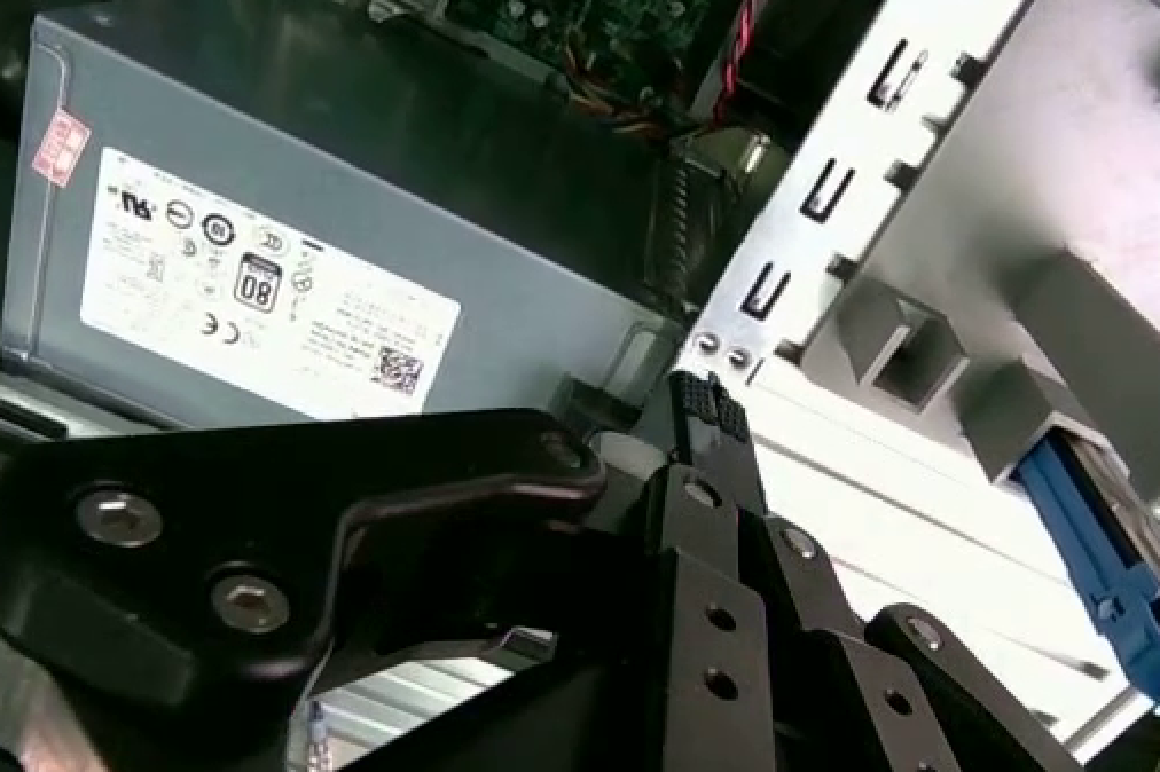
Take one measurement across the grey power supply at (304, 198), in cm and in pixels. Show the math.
Actual size: about 16.8 cm
Opposite edges: (14, 215), (659, 178)
Size in the image = sqrt((659 - 14)^2 + (215 - 178)^2) = 646 px
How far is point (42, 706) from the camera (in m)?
0.07
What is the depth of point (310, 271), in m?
0.20
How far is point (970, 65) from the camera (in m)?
0.31
